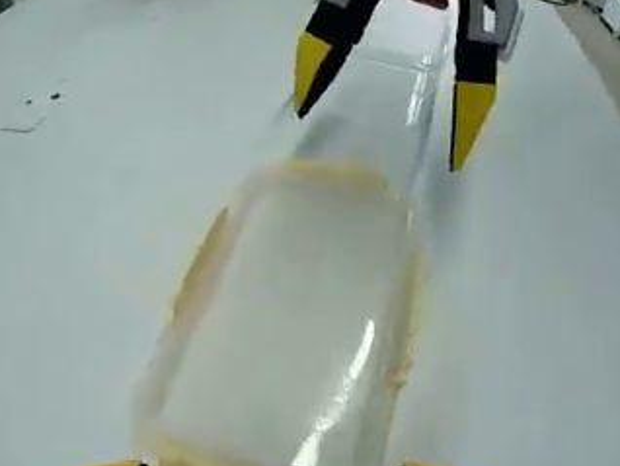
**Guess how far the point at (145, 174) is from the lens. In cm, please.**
About 26.1 centimetres

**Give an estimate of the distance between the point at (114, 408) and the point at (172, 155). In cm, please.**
About 17.6 centimetres

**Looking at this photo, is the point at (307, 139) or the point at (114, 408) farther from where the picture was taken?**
The point at (307, 139)

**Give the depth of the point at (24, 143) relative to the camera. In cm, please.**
About 29.3 centimetres

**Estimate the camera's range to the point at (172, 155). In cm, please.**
About 27.4 centimetres

